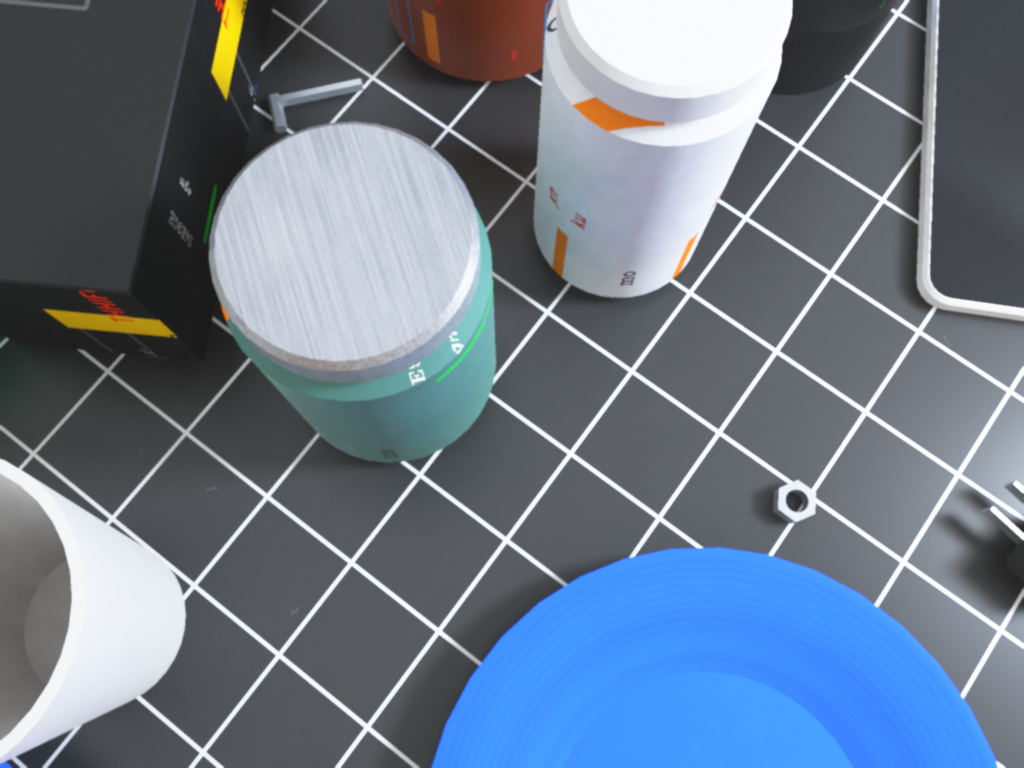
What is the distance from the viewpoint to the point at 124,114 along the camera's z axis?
0.293 metres

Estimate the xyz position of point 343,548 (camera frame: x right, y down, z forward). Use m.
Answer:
(-0.059, 0.058, 0.327)

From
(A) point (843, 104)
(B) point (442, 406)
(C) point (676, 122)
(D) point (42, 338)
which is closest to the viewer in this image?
(C) point (676, 122)

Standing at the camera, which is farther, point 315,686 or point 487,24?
point 487,24

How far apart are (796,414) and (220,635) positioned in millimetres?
219

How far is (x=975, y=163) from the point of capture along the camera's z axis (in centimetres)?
35.9

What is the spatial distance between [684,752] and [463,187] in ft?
0.646

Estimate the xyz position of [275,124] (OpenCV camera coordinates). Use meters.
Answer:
(-0.093, -0.102, 0.366)

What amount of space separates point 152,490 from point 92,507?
2.2 cm

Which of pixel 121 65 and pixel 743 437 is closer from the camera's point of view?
pixel 121 65

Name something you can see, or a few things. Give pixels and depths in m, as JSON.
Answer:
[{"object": "nut", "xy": [805, 497], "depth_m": 0.328}]

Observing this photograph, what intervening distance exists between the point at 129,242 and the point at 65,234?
0.065 feet

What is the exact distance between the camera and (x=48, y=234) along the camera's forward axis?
282mm

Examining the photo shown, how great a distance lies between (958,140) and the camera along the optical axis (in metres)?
0.362

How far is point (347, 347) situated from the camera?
0.227 meters

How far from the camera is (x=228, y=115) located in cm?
34.5

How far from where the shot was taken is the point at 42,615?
316 millimetres

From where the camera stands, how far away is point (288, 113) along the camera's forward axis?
37.3cm
